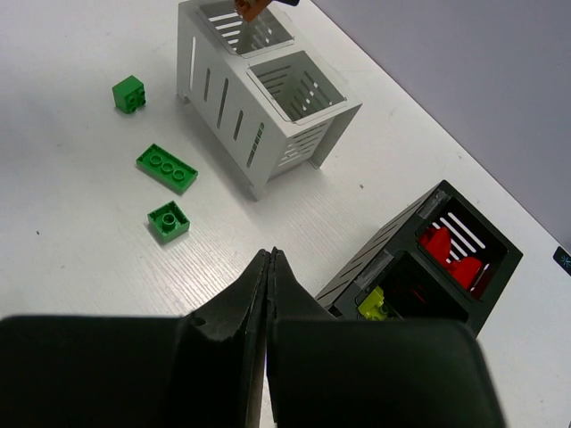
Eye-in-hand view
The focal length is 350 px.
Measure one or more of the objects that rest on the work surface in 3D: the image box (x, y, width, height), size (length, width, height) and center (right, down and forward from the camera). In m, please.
- green toy brick: [147, 202, 43, 41]; [0.036, 0.035, 0.023]; [-0.127, 0.011, 0.378] m
- green toy brick: [112, 76, 34, 38]; [0.033, 0.025, 0.031]; [-0.191, -0.143, 0.427] m

